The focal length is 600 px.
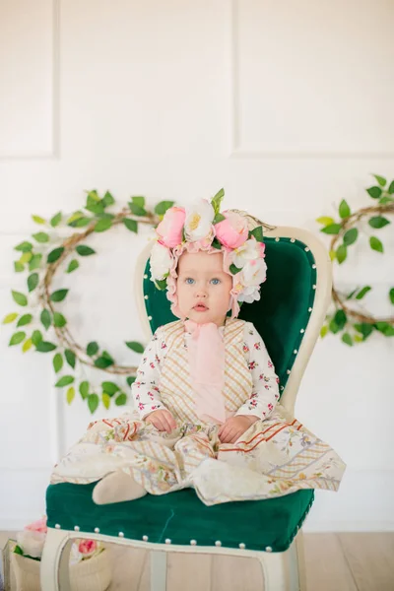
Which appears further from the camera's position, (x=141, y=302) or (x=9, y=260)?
(x=9, y=260)

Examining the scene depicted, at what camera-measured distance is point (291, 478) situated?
51.4 inches

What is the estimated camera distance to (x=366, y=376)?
7.72 feet

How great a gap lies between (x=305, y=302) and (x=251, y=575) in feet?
3.20

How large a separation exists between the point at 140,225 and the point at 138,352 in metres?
0.50

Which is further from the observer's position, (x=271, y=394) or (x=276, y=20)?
(x=276, y=20)

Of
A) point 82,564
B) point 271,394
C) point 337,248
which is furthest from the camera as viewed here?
point 337,248

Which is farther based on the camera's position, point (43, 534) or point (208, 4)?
point (208, 4)

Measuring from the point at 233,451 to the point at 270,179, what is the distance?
1.30 m

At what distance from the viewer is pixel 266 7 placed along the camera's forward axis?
7.63 ft

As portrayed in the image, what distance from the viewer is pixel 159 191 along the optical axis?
2.37 metres

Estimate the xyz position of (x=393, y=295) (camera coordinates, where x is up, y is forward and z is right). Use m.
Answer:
(0.00, 2.30, 0.75)

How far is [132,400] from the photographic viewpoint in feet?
7.87

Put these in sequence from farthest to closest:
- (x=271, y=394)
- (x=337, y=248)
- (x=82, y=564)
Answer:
(x=337, y=248) → (x=82, y=564) → (x=271, y=394)

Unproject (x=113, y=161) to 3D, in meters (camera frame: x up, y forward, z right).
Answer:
(0.53, 2.37, -0.33)

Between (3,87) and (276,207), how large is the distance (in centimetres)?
118

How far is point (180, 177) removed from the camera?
92.7 inches

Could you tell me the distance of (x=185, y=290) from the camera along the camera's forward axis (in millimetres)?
1605

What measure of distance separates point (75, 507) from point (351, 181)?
165 cm

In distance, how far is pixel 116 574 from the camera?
6.44 feet

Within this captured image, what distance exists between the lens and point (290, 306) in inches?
65.5

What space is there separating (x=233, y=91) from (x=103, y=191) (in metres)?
0.64

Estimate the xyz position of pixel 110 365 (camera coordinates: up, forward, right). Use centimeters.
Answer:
(-28, 239, -34)
